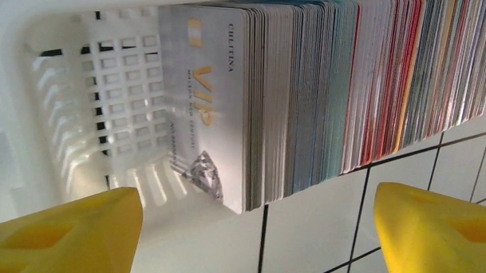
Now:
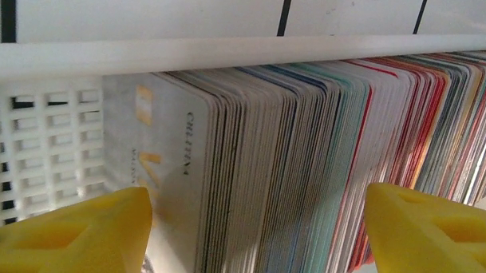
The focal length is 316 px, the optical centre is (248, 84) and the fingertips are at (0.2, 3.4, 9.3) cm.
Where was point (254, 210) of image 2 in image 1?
[281, 94]
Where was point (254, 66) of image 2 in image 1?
out of view
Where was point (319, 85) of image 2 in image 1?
[319, 3]
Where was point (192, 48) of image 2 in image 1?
out of view
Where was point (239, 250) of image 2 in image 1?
[273, 125]
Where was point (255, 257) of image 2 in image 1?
[285, 134]
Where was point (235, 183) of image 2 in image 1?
[266, 73]
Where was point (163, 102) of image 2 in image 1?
[210, 23]
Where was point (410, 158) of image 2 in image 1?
[401, 67]
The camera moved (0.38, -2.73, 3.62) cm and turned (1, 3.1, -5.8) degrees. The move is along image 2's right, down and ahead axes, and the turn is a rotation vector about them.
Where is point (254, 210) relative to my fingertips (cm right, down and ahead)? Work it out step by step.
Match in image 1: (281, 94)
Lens distortion: small
Without the rotation = (281, 94) rotated by (-1, -3.1, 5.8) degrees = (262, 102)
Parallax in y = 102 - 210 = -108 px
Pixels from centre = 102 - 84 = 18 px
Depth = (focal length * move down - pixels from centre * move ahead) / parallax = (316 * (-2.73) - 18 * 3.62) / (-108) = (-862.68 - 65.16) / (-108) = -927.84 / (-108) = 8.6 cm
Right of the camera = (x - centre x) * depth / focal length = (254 - 248) * 8.6 / 316 = 0.2 cm
Down from the camera = (y - centre y) * depth / focal length = (210 - 84) * 8.6 / 316 = 3.4 cm
Offset = (right, down, depth) - fingertips = (0.2, 3.4, 8.6) - (0.2, 3.4, 9.3) = (0.0, 0.0, -0.7) cm
Would the fingertips close on that exact spot? yes
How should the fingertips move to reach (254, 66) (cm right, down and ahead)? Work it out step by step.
Match in image 1: out of view, so can't triangulate
Estimated depth ≈ 9.3 cm
Right of the camera = (x - centre x) * depth / focal length = (254 - 248) * 9.3 / 316 = 0.2 cm
Down from the camera = (y - centre y) * depth / focal length = (66 - 84) * 9.3 / 316 = -0.5 cm
Offset = (right, down, depth) - fingertips = (0.2, -0.5, 9.3) - (0.2, 3.4, 9.3) = (0.0, -3.9, 0.0) cm
Would the fingertips close on that exact spot? no
